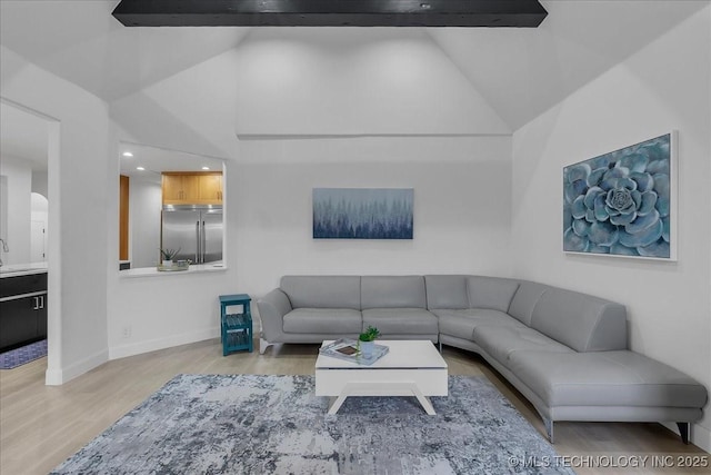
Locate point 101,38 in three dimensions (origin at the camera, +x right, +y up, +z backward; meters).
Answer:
(-2.10, 1.64, -2.96)

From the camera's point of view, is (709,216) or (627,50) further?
(627,50)

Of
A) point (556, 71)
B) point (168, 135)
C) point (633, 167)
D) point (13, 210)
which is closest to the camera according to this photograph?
point (633, 167)

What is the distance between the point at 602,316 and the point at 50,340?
4521 millimetres

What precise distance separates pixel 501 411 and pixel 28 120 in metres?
5.30

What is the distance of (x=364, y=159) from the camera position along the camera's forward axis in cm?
468

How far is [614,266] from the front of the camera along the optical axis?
2871 mm

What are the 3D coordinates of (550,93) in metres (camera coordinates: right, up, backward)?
(1.96, 1.44, -3.59)

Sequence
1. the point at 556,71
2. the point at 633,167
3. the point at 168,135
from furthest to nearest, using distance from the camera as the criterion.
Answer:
the point at 168,135 > the point at 556,71 > the point at 633,167

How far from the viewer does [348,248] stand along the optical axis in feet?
15.4

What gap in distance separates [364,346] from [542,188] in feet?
8.97

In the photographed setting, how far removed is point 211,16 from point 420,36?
269cm

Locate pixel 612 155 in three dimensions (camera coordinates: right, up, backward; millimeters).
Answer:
(2059, 658, -2859)

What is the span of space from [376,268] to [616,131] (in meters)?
2.86

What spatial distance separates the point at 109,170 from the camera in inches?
143

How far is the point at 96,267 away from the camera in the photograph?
3459 mm

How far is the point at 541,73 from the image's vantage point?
11.3 ft

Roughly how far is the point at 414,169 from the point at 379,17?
2.08 metres

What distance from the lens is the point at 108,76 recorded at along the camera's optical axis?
10.9 ft

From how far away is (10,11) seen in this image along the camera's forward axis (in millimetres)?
2373

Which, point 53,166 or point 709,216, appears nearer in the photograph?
point 709,216

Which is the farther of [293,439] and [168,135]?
[168,135]

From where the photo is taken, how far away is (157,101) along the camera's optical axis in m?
3.88
